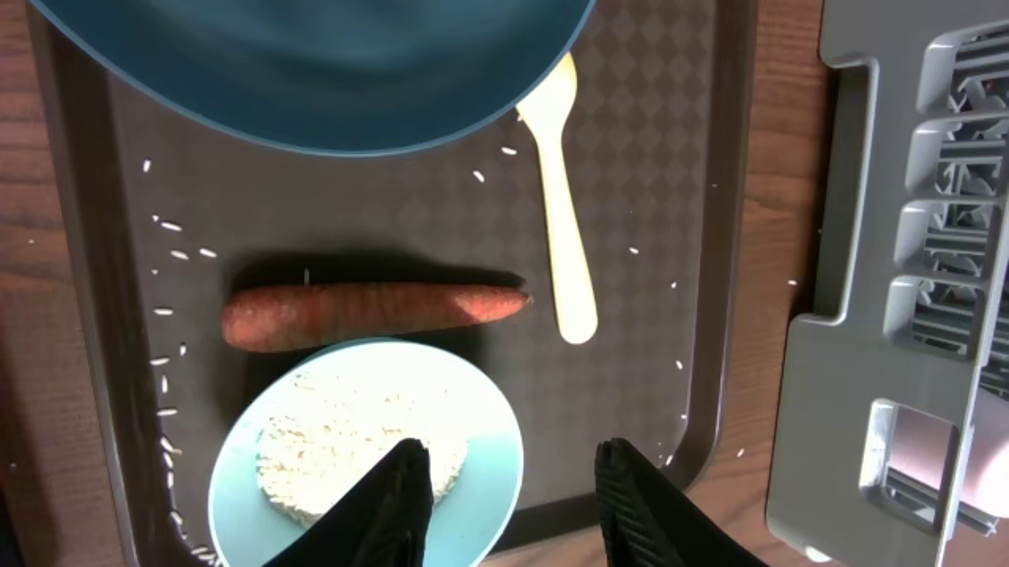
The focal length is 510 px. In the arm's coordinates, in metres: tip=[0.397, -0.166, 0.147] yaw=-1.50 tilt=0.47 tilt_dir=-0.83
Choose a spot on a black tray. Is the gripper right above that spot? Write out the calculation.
Black tray: pixel (387, 218)
Going straight down, the gripper lands at: (389, 315)
Error right in the picture ≈ 0.003 m
Error up in the picture ≈ 0.040 m
Picture right, in the arm's axes = (cos(yaw), sin(yaw)) = (cos(-1.50), sin(-1.50)) = (0.071, -0.997)
Picture up, in the arm's axes = (-sin(yaw), cos(yaw)) = (0.997, 0.071)
Move = error right × picture right + error up × picture up = 0.003 × (0.071, -0.997) + 0.040 × (0.997, 0.071) = (0.040, 0.000) m
Goal = tip + move = (0.397, -0.166) + (0.040, 0.000) = (0.437, -0.166) m
Distance to move = √(0.040² + 0.000²) = 0.040 m
Lined up (within 0.02 m)? 0.040 ≥ 0.02, so no
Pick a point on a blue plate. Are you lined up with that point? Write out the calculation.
Blue plate: pixel (344, 77)
Going straight down, the gripper lands at: (389, 315)
Error right in the picture ≈ -0.014 m
Error up in the picture ≈ 0.095 m
Picture right, in the arm's axes = (cos(yaw), sin(yaw)) = (cos(-1.50), sin(-1.50)) = (0.071, -0.997)
Picture up, in the arm's axes = (-sin(yaw), cos(yaw)) = (0.997, 0.071)
Move = error right × picture right + error up × picture up = -0.014 × (0.071, -0.997) + 0.095 × (0.997, 0.071) = (0.094, 0.021) m
Goal = tip + move = (0.397, -0.166) + (0.094, 0.021) = (0.491, -0.145) m
Distance to move = √(0.094² + 0.021²) = 0.096 m
Lined up (within 0.02 m)? 0.096 ≥ 0.02, so no
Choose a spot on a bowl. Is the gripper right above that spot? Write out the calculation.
Bowl: pixel (254, 529)
Going straight down, the gripper lands at: (389, 315)
Error right in the picture ≈ -0.057 m
Error up in the picture ≈ -0.083 m
Picture right, in the arm's axes = (cos(yaw), sin(yaw)) = (cos(-1.50), sin(-1.50)) = (0.071, -0.997)
Picture up, in the arm's axes = (-sin(yaw), cos(yaw)) = (0.997, 0.071)
Move = error right × picture right + error up × picture up = -0.057 × (0.071, -0.997) + (-0.083) × (0.997, 0.071) = (-0.087, 0.051) m
Goal = tip + move = (0.397, -0.166) + (-0.087, 0.051) = (0.310, -0.115) m
Distance to move = √((-0.087)² + 0.051²) = 0.101 m
Lined up (within 0.02 m)? 0.101 ≥ 0.02, so no
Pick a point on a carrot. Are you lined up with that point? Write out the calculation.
Carrot: pixel (286, 317)
Going straight down, the gripper lands at: (389, 315)
Error right in the picture ≈ -0.040 m
Error up in the picture ≈ 0.003 m
Picture right, in the arm's axes = (cos(yaw), sin(yaw)) = (cos(-1.50), sin(-1.50)) = (0.071, -0.997)
Picture up, in the arm's axes = (-sin(yaw), cos(yaw)) = (0.997, 0.071)
Move = error right × picture right + error up × picture up = -0.040 × (0.071, -0.997) + 0.003 × (0.997, 0.071) = (0.000, 0.040) m
Goal = tip + move = (0.397, -0.166) + (0.000, 0.040) = (0.397, -0.126) m
Distance to move = √(0.000² + 0.040²) = 0.040 m
Lined up (within 0.02 m)? 0.040 ≥ 0.02, so no
